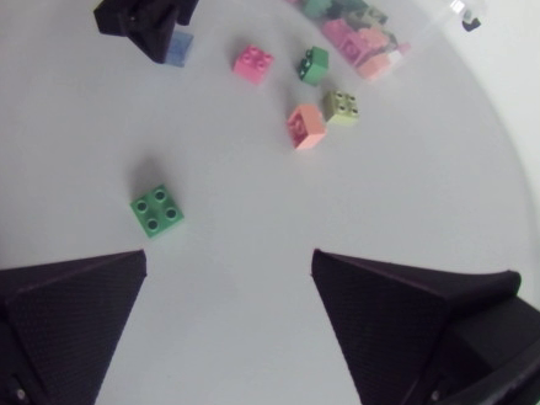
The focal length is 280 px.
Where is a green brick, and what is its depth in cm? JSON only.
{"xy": [154, 207], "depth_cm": 20.5}
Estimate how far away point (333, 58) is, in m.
0.32
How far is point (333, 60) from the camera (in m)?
0.31
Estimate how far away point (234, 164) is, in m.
0.25
